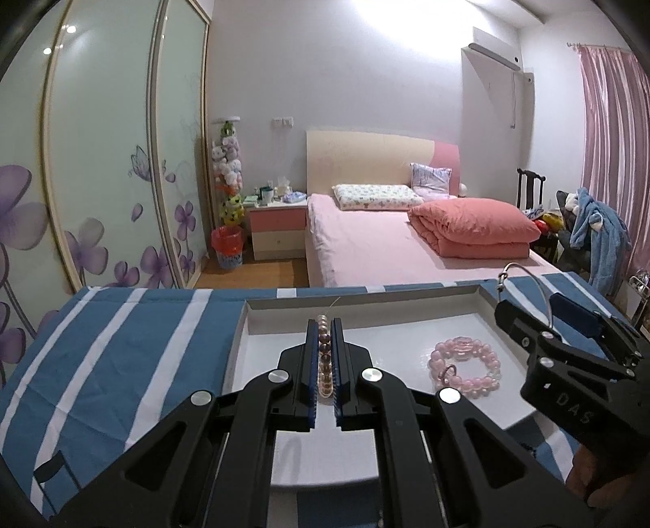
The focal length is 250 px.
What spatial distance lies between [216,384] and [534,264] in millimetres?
1563

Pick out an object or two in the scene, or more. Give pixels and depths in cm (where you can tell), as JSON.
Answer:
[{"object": "shallow white rectangular tray", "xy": [406, 320], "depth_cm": 29.9}, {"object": "pink pearl bead bracelet", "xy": [323, 358]}, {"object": "pink-sheeted bed", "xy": [386, 243], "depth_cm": 127.6}, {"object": "blue-and-white striped cloth", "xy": [121, 345], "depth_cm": 23.0}]

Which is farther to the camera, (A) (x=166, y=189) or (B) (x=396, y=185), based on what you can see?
(B) (x=396, y=185)

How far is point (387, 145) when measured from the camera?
1956 millimetres

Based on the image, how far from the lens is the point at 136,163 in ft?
3.067

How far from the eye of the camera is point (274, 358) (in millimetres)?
245

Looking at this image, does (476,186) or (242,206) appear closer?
(242,206)

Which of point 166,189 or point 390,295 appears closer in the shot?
point 390,295

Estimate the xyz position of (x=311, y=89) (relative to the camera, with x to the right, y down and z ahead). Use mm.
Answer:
(-107, -1458, 1734)

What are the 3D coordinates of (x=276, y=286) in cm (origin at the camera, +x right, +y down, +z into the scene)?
(-32.5, 15.3, 168.8)

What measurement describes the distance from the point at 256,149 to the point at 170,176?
0.853 metres

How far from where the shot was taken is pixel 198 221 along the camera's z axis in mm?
1804

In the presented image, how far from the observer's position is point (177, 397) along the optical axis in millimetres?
188

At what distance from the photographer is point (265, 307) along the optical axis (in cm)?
28.8

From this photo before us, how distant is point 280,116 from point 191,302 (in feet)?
6.470

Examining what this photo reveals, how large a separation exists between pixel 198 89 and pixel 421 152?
2.012m

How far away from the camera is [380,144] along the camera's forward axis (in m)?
1.949

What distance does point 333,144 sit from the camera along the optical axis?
1921 mm
